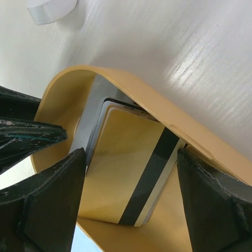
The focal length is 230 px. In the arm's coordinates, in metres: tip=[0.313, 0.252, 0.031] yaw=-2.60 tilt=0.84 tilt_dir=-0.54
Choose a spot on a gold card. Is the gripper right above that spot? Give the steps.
Gold card: at (116, 163)
Spot straight below the gripper: (130, 152)
Error right in the picture ~ -0.006 m
Error up in the picture ~ -0.006 m
Picture right, in the arm's axes = (cos(yaw), sin(yaw)) = (cos(-2.60), sin(-2.60)) = (-0.857, -0.516)
Picture up, in the arm's axes = (-sin(yaw), cos(yaw)) = (0.516, -0.857)
Move = error right * picture right + error up * picture up = -0.006 * (-0.857, -0.516) + (-0.006) * (0.516, -0.857) = (0.002, 0.008) m
New position = tip + move = (0.313, 0.252) + (0.002, 0.008) = (0.315, 0.260) m
Distance to move = sqrt(0.002**2 + 0.008**2) = 0.008 m
Lined up (within 0.02 m)? 0.008 < 0.02, so yes
